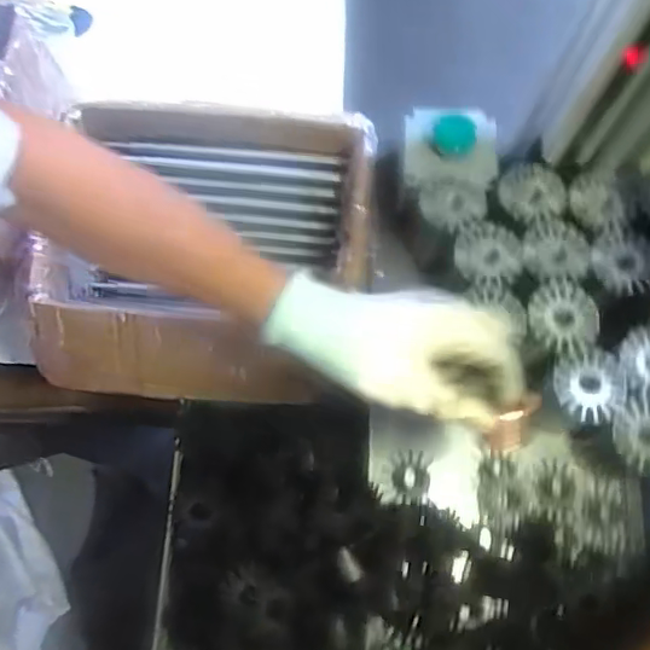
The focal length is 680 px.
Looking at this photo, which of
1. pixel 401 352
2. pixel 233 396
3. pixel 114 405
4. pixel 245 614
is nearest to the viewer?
pixel 401 352

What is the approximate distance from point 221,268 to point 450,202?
227 mm

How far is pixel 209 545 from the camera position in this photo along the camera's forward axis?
55.5 cm

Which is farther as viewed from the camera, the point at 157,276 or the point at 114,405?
the point at 114,405

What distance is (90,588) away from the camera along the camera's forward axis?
108.1 centimetres

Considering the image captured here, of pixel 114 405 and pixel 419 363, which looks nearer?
pixel 419 363

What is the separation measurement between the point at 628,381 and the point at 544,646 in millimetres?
203

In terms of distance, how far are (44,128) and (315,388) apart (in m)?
0.292

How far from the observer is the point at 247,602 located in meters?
0.523

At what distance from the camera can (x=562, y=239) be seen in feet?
1.752

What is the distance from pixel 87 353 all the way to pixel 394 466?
28.1 cm

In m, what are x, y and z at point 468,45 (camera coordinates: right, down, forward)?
(0.471, -0.920, 2.234)

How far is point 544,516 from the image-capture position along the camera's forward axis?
0.530m

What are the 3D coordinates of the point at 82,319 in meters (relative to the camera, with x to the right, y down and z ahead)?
(-0.207, -0.005, 0.581)

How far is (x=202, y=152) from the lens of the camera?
2.176ft

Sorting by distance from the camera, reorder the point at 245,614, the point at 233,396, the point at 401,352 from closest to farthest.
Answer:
the point at 401,352 → the point at 245,614 → the point at 233,396

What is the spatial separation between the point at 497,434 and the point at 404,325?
8.8 cm

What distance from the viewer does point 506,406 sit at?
41.9cm

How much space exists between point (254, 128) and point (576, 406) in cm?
38.5

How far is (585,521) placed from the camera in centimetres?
53.8

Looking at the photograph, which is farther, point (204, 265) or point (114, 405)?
point (114, 405)

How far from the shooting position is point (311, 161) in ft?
2.165

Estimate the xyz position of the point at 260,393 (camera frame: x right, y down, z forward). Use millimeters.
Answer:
(-56, 59, 588)
